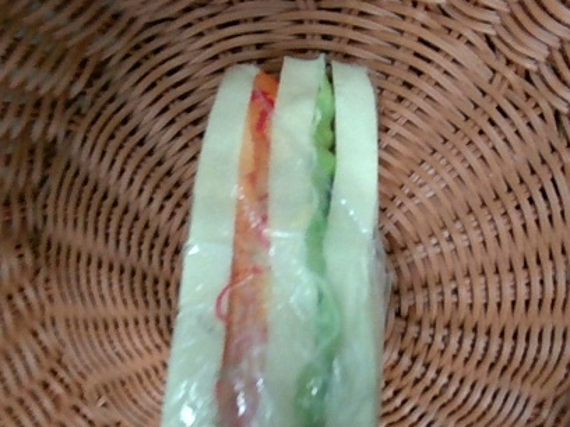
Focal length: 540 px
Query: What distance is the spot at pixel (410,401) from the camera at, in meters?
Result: 0.208
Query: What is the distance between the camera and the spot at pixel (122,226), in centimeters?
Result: 21.2
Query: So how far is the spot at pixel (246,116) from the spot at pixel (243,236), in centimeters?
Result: 3.8
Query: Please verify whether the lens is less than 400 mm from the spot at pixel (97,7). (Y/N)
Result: Y
